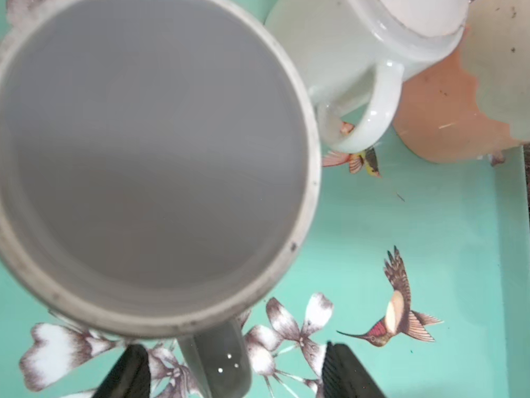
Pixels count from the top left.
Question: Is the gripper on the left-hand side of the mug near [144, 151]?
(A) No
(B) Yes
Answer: A

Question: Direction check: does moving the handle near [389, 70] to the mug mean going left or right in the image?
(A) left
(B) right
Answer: A

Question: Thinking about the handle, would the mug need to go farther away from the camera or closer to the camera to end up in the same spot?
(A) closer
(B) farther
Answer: B

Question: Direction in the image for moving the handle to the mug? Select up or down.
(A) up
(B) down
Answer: B

